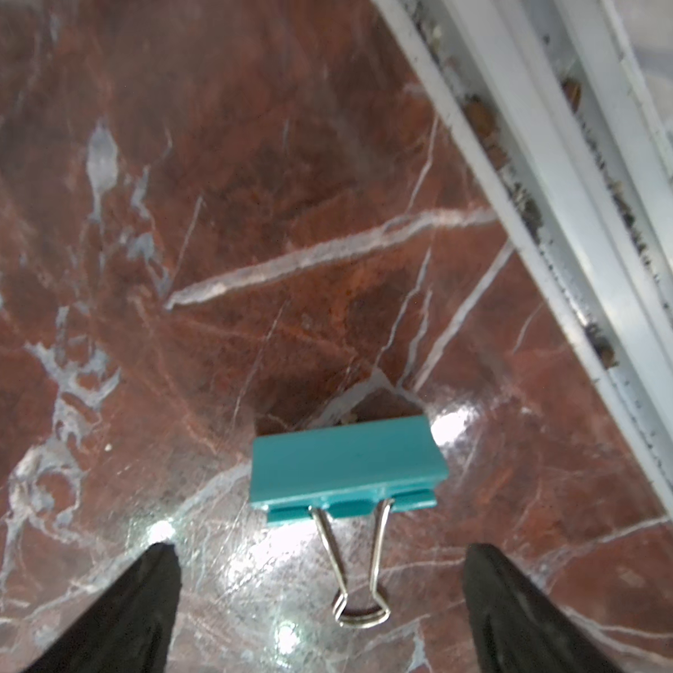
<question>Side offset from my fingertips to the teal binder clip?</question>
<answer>For the teal binder clip: 10 mm to the right.</answer>
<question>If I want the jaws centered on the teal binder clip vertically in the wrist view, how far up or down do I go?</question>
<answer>17 mm up relative to the gripper axis.</answer>
